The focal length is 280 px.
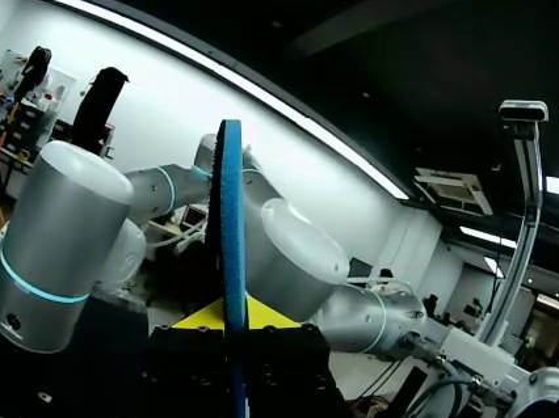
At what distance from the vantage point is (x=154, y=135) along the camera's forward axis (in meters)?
2.790

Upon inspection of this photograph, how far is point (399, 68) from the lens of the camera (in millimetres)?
2511

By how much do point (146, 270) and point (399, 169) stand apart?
3.896m

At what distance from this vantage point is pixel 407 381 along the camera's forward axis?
0.815 metres

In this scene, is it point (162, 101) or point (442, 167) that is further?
point (442, 167)

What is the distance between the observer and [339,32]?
2.018 meters

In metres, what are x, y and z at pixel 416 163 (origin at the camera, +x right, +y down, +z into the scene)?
(2.256, -0.703, 4.091)

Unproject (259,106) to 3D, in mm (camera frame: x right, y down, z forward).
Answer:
(-237, -1298, 3355)

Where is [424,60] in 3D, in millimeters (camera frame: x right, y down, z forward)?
(1486, -1399, 2176)

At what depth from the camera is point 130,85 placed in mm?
2566

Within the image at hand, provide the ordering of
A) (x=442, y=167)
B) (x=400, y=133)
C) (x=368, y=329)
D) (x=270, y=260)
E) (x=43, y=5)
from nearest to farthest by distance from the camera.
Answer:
1. (x=270, y=260)
2. (x=368, y=329)
3. (x=43, y=5)
4. (x=442, y=167)
5. (x=400, y=133)

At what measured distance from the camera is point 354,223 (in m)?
4.341

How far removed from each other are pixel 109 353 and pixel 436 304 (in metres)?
6.520

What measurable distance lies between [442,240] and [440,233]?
0.643 meters

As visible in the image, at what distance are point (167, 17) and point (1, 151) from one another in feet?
7.327

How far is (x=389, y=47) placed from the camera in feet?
7.493

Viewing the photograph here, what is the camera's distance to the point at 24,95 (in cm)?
146.8

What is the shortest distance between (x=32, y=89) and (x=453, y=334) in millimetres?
3039

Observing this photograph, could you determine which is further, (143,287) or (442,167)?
(442,167)

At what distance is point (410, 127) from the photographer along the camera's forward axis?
3565mm

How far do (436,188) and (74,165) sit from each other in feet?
13.150

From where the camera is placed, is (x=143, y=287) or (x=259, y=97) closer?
(x=143, y=287)

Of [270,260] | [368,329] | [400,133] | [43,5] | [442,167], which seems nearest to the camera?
[270,260]
